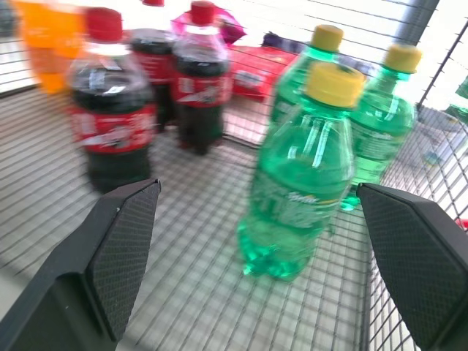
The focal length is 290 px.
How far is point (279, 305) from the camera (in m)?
0.224
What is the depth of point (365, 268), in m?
0.263
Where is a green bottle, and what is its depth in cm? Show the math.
Location: (303, 175)
Edges: (258, 159), (349, 184)
Size in pixels = sqrt((349 - 258)^2 + (184 - 159)^2) = 94 px
Real size ≈ 5.7 cm
Distance from the camera = focal length * real size / size in pixels = 290 * 5.7 / 94 = 17.6 cm
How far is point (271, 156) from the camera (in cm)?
17.2
